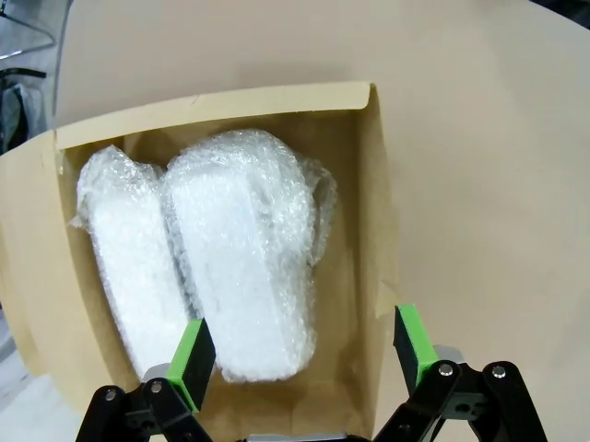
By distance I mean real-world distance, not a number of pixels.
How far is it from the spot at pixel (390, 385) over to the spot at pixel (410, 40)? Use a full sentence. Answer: The actual distance between the spot at pixel (390, 385) and the spot at pixel (410, 40) is close to 12.0 inches.
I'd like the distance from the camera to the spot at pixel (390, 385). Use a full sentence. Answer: The distance from the camera to the spot at pixel (390, 385) comes out to 11.5 inches.
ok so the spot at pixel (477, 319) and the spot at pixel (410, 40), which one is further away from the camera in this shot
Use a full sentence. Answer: Checking the spot at pixel (477, 319) against the spot at pixel (410, 40), the farther from the camera turns out to be the spot at pixel (477, 319).
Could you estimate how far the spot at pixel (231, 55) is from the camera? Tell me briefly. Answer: The depth of the spot at pixel (231, 55) is 8.9 inches.
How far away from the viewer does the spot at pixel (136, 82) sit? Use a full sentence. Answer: The z-distance from the camera to the spot at pixel (136, 82) is 9.1 inches.
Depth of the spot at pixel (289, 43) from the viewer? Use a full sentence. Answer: The distance from the camera to the spot at pixel (289, 43) is 8.8 inches.
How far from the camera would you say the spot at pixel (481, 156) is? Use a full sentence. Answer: The camera sees the spot at pixel (481, 156) at a depth of 9.4 inches.
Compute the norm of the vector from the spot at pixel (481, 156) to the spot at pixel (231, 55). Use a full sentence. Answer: The distance separating the spot at pixel (481, 156) and the spot at pixel (231, 55) is roughly 8.3 inches.
